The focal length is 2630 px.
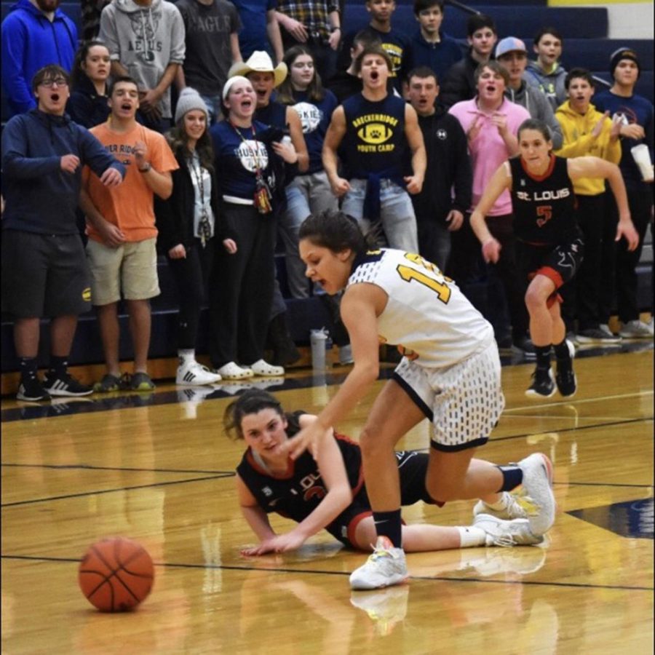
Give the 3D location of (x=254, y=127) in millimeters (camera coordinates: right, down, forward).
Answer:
(-515, -1405, 18492)

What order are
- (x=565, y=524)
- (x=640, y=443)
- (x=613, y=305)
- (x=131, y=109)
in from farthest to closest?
1. (x=613, y=305)
2. (x=131, y=109)
3. (x=640, y=443)
4. (x=565, y=524)

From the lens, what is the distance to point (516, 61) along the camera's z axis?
2134 cm

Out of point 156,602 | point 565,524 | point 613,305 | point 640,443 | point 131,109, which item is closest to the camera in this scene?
point 156,602

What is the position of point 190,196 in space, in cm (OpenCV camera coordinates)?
(-94, -90, 1806)

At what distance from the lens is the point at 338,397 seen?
329 inches

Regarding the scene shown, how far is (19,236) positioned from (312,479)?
7.22 meters

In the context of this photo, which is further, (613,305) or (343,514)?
(613,305)

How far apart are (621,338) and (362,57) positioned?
4822mm

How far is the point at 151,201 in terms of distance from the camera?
58.6 feet

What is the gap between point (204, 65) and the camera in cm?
1947

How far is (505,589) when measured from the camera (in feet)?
29.5

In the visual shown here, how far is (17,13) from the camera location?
57.6 ft

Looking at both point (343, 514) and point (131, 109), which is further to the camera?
point (131, 109)

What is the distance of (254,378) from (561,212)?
3.24 m

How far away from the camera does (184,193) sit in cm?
1805

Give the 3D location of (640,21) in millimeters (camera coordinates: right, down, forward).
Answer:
(3567, -3492, 29994)

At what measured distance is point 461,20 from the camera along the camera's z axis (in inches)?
1060

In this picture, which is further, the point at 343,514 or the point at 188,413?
the point at 188,413

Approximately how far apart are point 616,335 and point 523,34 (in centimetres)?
558

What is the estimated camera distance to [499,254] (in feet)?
67.7

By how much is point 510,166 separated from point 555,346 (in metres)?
1.17

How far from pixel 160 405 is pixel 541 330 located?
2.53 m
